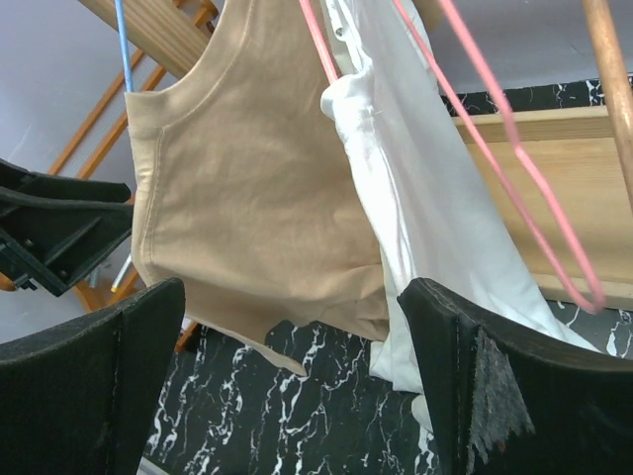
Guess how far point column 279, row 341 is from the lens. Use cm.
Roughly 63.2 cm.
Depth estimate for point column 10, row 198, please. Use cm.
Roughly 24.0 cm.
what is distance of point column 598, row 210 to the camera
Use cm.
It's 47.4 cm away.
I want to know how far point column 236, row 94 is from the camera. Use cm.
Looks like 32.7 cm.
